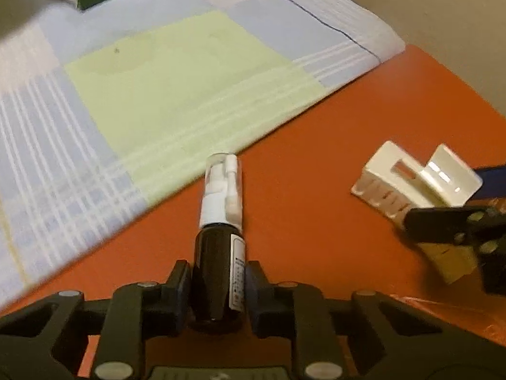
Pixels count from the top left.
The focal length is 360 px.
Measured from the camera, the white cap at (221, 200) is 174 millimeters away.
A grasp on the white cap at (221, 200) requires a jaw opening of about 18 millimeters.
